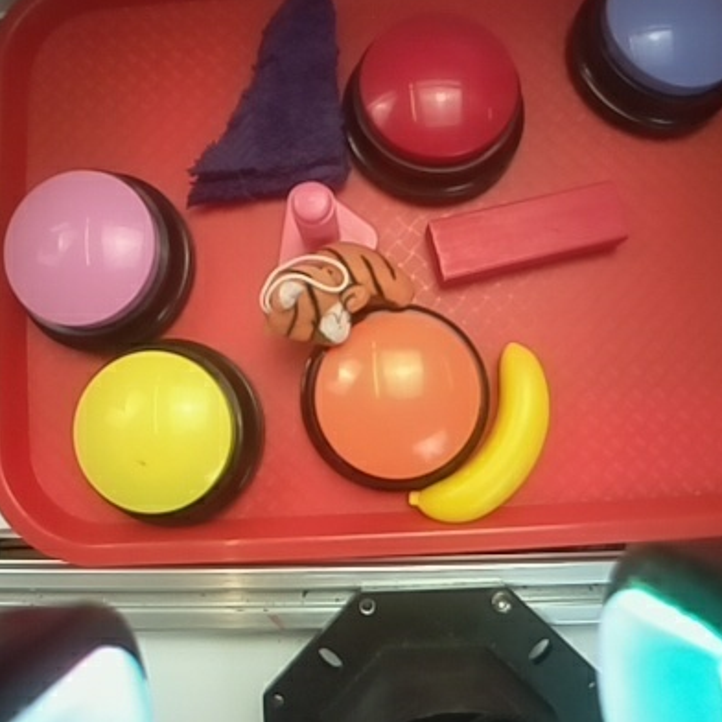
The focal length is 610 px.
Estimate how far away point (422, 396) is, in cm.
25.6
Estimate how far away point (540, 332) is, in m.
0.291
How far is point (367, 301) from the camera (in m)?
0.255
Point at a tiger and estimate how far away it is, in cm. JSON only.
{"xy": [334, 290], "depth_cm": 23.7}
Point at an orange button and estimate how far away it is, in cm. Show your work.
Position in the image: (396, 396)
Edges: (330, 460), (467, 340)
Size in pixels = sqrt((467 - 330)^2 + (460 - 340)^2) = 182 px
Real size: about 7.9 cm
Distance = focal length * real size / size in pixels = 610 * 7.9 / 182 = 26.5 cm
